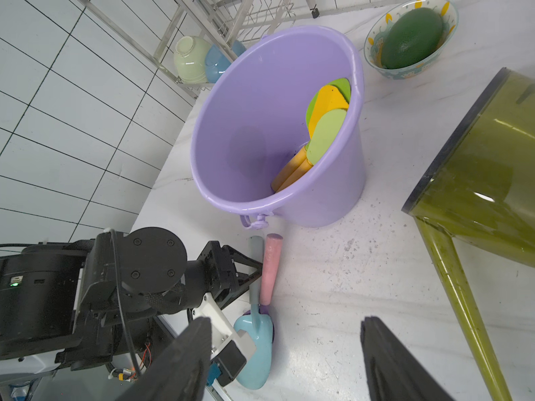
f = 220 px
**To push the patterned bowl at (x=374, y=49) off the farther of the photo's left and right edges, which side of it do I poke, right or left?**
Right.

**Suppose the image is mirrored across its horizontal midline. Is the patterned bowl at (x=374, y=49) then right or left of centre?**
Right.

